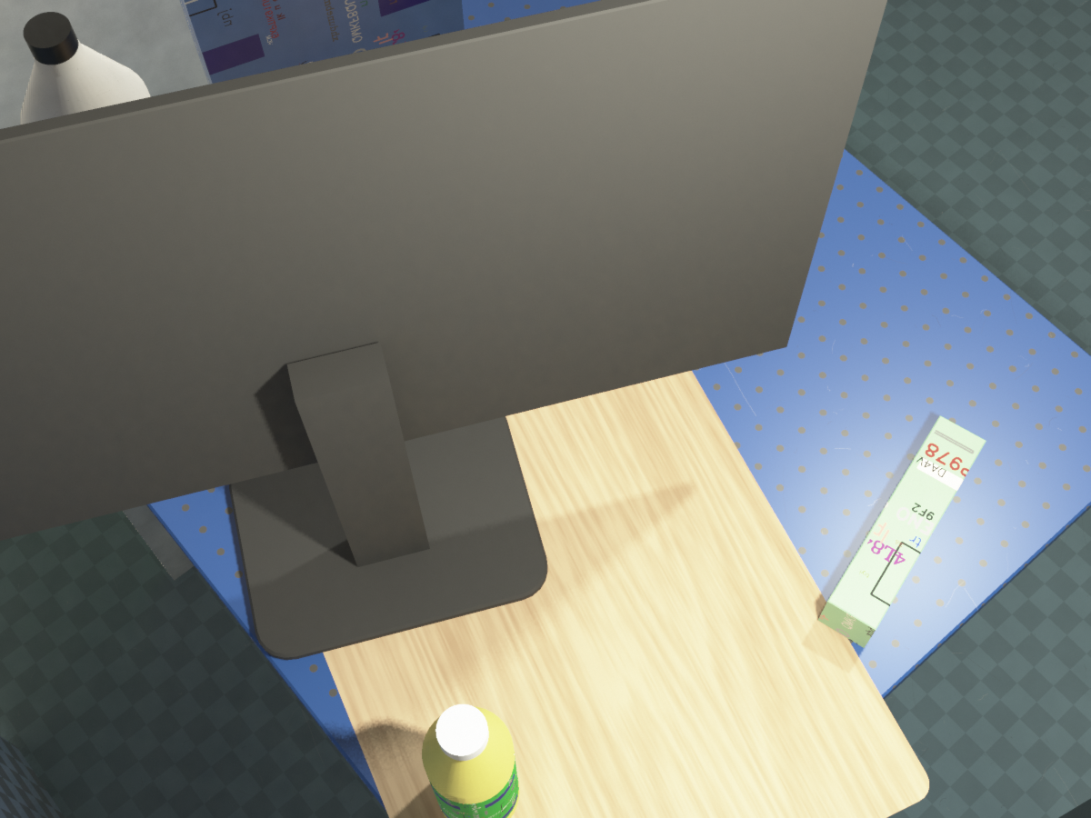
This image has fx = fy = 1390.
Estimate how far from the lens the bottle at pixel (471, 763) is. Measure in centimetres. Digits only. 82.2
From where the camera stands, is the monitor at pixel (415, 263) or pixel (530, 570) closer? monitor at pixel (415, 263)
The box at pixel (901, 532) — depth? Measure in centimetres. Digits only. 100.3
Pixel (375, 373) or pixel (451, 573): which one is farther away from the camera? pixel (451, 573)
